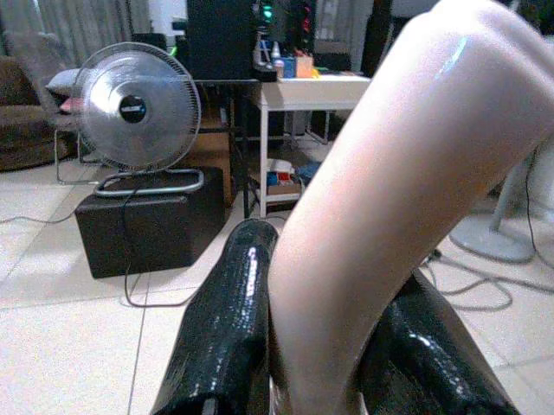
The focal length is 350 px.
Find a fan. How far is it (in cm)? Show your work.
Location: (135, 103)
Opposite edges: (131, 42), (141, 193)
Size in the image = √((141 - 131)² + (193 - 42)²) = 151 px
Actual size ≈ 48.8 cm
Depth = focal length × actual size / size in the image = 350 × 48.8 / 151 = 113.1 cm
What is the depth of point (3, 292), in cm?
115.8
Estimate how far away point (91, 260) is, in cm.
119.0
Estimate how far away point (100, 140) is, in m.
1.13
